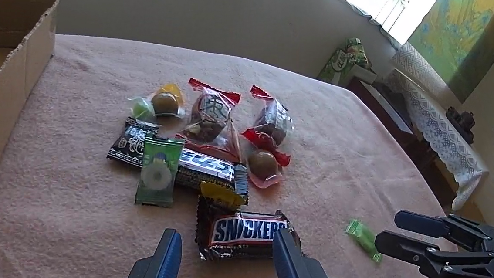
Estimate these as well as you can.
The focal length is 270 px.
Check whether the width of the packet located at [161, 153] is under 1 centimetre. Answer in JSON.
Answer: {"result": false}
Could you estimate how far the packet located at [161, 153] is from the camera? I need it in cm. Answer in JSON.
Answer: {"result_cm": 16.5}
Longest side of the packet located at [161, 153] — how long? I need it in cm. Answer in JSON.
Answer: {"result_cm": 4.4}
